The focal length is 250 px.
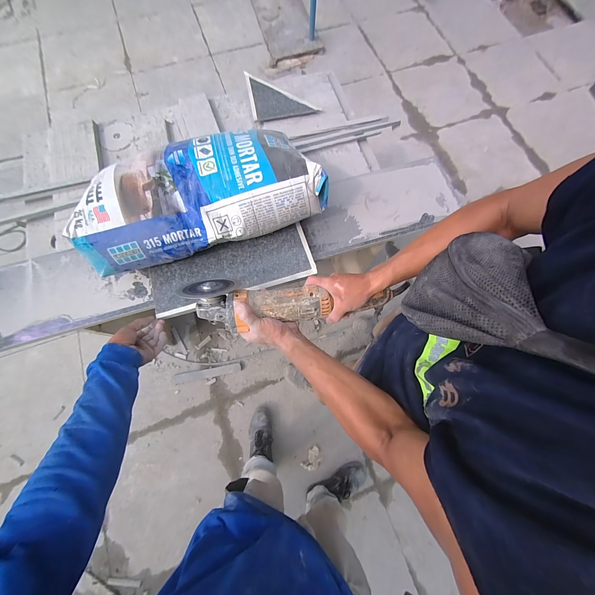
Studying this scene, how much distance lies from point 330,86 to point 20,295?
101.1 centimetres

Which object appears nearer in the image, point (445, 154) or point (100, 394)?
point (100, 394)

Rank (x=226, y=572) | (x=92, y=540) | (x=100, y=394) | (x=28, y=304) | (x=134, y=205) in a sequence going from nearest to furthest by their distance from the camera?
(x=92, y=540)
(x=226, y=572)
(x=100, y=394)
(x=134, y=205)
(x=28, y=304)

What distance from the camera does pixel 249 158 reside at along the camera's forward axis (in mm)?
508

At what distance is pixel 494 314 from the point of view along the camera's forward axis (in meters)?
0.210

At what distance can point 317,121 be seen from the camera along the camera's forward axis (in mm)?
746

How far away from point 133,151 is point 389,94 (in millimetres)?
1795

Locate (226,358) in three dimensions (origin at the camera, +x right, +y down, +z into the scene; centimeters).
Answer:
(-35.4, 30.6, 126.0)

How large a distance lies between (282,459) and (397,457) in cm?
103.8

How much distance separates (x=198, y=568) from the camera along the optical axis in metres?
0.363

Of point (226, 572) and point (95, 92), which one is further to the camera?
point (95, 92)

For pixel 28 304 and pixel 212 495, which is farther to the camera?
pixel 212 495

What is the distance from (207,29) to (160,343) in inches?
98.39

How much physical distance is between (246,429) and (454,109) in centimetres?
234.7

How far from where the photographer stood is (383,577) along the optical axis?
101.9 cm

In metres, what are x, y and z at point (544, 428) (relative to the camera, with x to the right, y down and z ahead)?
(0.155, 0.082, 0.157)

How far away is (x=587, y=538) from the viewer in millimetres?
119

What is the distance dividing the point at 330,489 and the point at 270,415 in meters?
0.393

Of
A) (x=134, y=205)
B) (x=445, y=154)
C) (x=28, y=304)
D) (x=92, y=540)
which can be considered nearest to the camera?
(x=92, y=540)

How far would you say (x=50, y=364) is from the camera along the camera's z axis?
47.46 inches

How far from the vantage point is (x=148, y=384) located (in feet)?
3.977

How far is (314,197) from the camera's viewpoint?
0.527m

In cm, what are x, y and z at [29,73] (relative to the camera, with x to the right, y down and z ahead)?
(-172.4, -144.3, 161.6)
